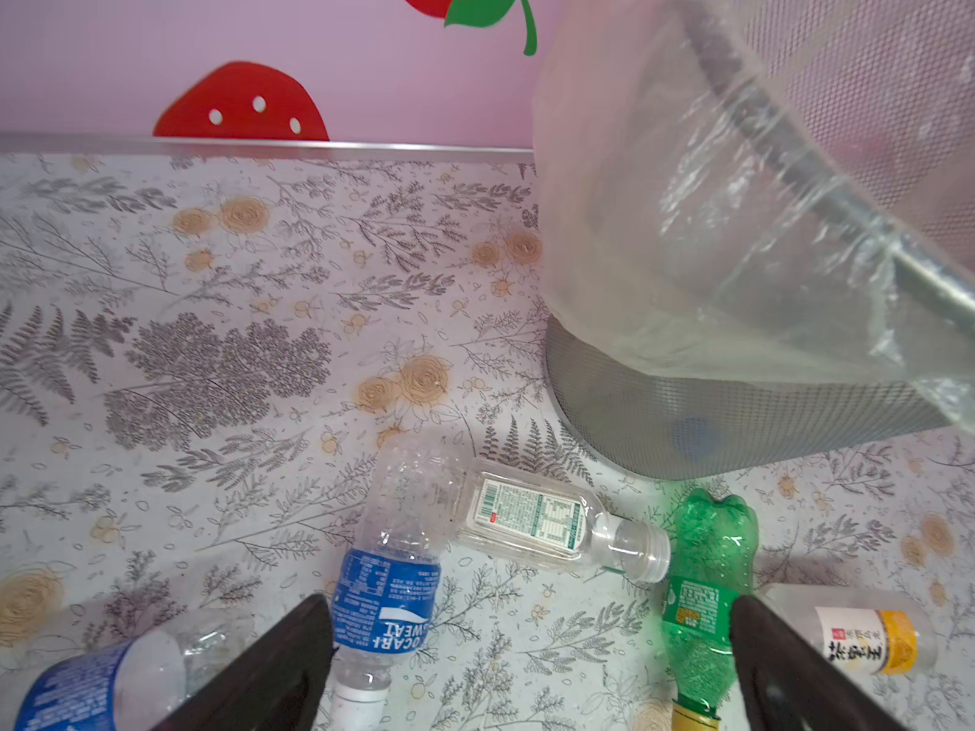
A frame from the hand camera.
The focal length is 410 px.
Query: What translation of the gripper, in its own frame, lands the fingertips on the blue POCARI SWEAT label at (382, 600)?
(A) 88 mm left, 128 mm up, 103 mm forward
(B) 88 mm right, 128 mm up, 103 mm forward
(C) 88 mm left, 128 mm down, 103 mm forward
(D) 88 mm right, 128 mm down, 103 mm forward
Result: C
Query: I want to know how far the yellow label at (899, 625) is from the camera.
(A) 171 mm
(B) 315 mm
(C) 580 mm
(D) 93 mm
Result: B
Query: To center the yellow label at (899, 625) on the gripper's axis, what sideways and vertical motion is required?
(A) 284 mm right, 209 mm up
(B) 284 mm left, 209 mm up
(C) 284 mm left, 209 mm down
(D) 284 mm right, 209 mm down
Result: D
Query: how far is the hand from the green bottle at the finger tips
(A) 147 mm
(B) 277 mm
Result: B
